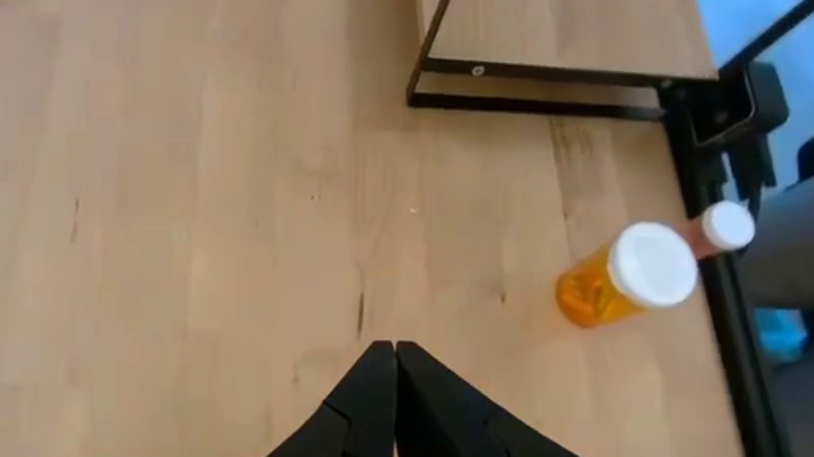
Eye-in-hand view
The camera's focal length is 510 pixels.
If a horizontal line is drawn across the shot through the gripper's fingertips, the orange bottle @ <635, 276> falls above it.
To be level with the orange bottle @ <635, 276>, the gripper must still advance 14 centimetres.
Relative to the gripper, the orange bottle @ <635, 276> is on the right.
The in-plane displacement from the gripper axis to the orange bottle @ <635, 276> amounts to 13 centimetres to the right and 3 centimetres down.
